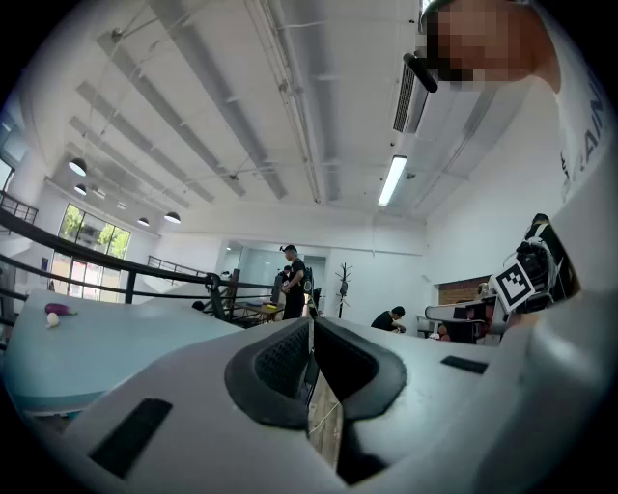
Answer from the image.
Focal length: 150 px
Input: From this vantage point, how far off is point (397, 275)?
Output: 3.00 m
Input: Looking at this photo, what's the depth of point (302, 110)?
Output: 1.67 m
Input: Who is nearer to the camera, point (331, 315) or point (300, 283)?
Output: point (300, 283)
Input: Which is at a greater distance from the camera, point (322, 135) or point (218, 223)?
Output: point (218, 223)
